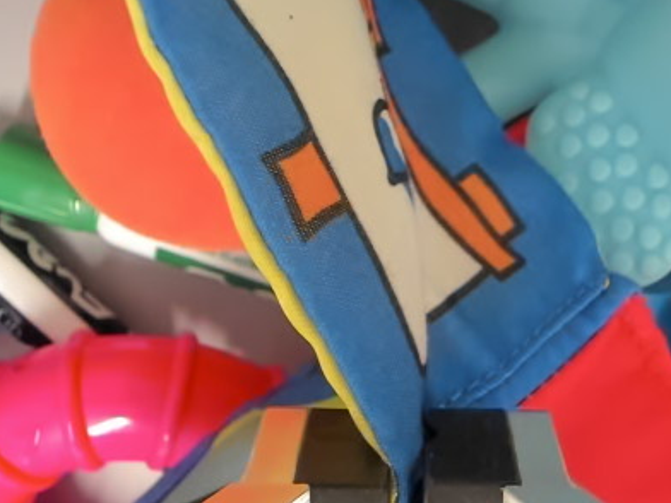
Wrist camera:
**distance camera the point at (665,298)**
The depth is 0.161m.

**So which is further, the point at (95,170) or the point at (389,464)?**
The point at (95,170) is farther.

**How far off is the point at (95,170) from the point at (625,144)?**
Straight line: 0.083m.

